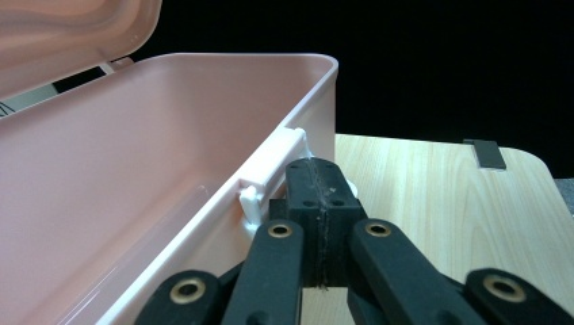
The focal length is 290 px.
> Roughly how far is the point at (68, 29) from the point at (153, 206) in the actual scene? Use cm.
~14.3 centimetres
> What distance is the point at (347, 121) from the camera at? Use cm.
~84.6 centimetres
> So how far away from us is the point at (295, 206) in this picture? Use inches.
~3.0 inches
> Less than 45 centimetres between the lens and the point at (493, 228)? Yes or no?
yes
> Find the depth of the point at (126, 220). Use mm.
~231 millimetres
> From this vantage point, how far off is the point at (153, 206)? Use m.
~0.254 metres
